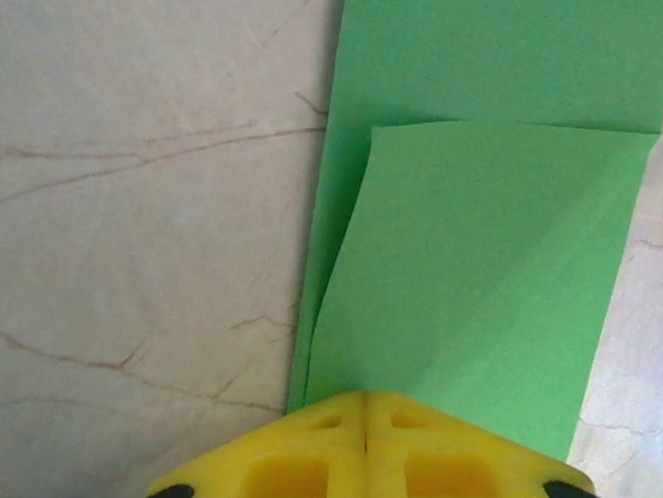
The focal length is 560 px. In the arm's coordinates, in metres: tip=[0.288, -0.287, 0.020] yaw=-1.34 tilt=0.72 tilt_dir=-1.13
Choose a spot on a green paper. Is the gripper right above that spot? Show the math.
Green paper: pixel (471, 288)
Going straight down, the gripper lands at: (356, 417)
Gap right in the image ≈ 0.025 m
Gap up in the image ≈ 0.018 m
Image right, in the arm's axes = (cos(yaw), sin(yaw)) = (cos(-1.34), sin(-1.34)) = (0.229, -0.973)
Image up, in the arm's axes = (-sin(yaw), cos(yaw)) = (0.973, 0.229)
Move = gap right * image right + gap up * image up = 0.025 * (0.229, -0.973) + 0.018 * (0.973, 0.229) = (0.023, -0.020) m
New position = tip + move = (0.288, -0.287) + (0.023, -0.020) = (0.311, -0.307) m
Length of the move = sqrt(0.023^2 + (-0.020)^2) = 0.030 m
Lined up (within 0.02 m)? 0.030 >= 0.02, so no
